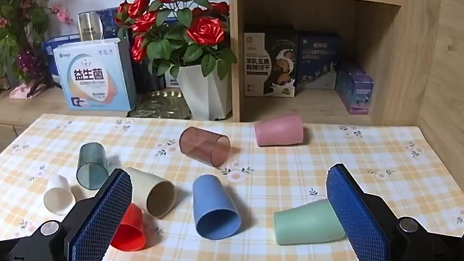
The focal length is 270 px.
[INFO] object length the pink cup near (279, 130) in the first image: 4 inches.
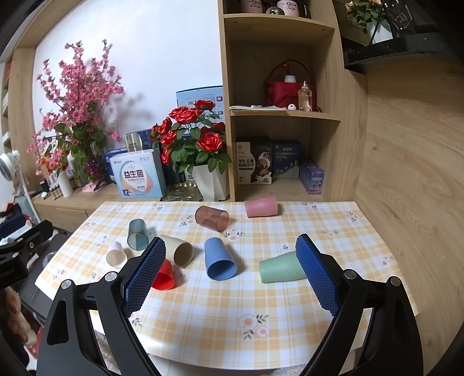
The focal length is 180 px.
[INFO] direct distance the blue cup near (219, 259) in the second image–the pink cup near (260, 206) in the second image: 11 inches.
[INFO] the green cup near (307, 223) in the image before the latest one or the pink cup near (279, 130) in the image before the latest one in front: The green cup.
